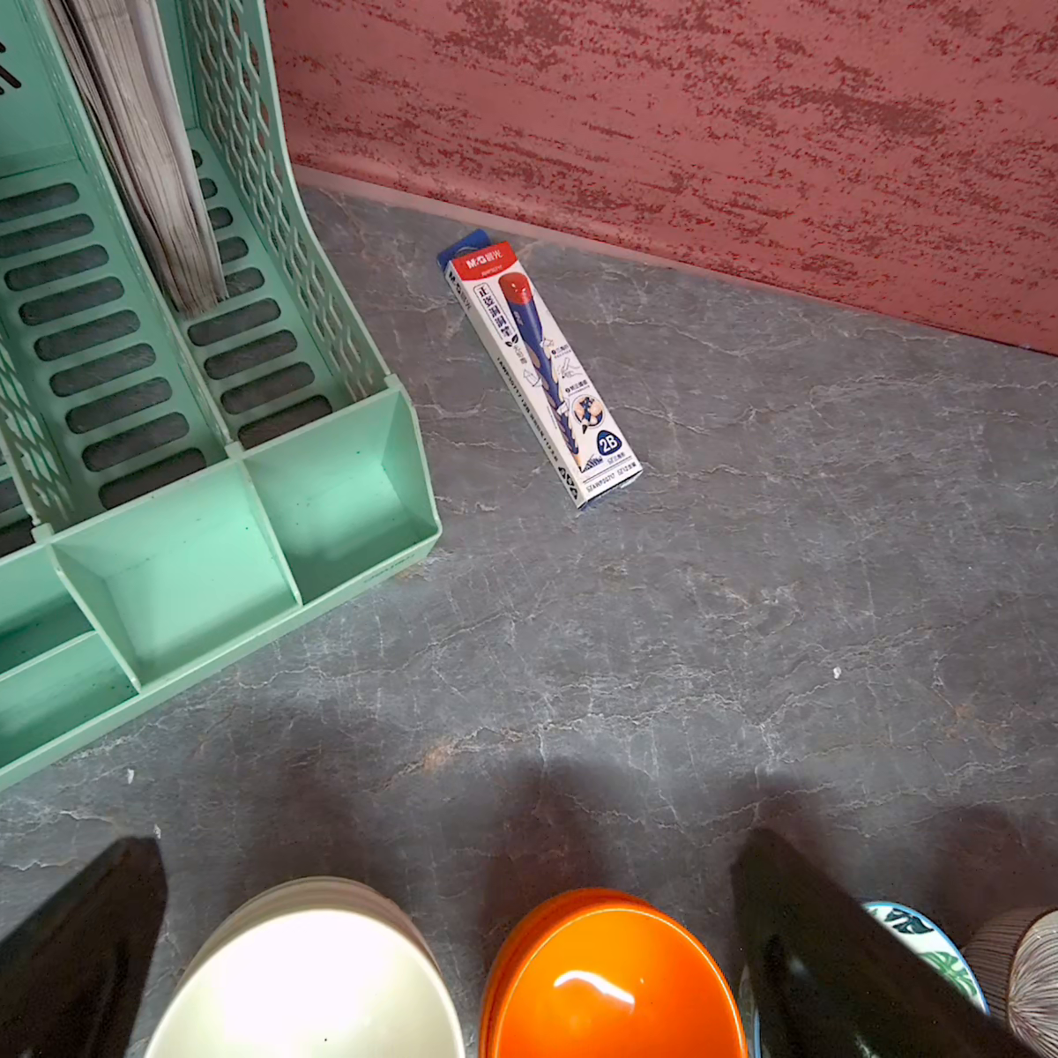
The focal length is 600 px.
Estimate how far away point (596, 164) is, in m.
0.427
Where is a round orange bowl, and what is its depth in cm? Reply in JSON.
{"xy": [607, 982], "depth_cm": 27.9}
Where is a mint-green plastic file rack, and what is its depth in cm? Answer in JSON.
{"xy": [130, 531], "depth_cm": 26.1}
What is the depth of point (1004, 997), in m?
0.311
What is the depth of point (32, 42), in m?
0.321
